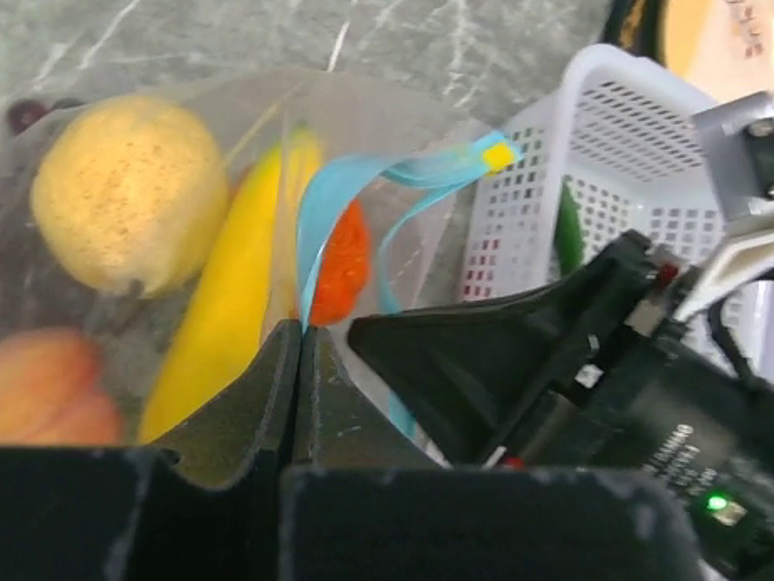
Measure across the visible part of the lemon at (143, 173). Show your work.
Real span ≈ 8.6 cm
Opposite edges: (83, 282), (180, 107)
Span in pixels = √((180 - 83)² + (282 - 107)²) = 200 px
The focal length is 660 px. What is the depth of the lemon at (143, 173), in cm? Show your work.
Depth = focal length · real span / span in pixels = 660 · 8.6 / 200 = 28.4 cm
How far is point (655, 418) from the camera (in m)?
0.207
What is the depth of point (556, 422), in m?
0.216
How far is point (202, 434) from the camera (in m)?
0.085
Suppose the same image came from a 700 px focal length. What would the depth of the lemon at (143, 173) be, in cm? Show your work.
Depth = focal length · real span / span in pixels = 700 · 8.6 / 200 = 30.1 cm
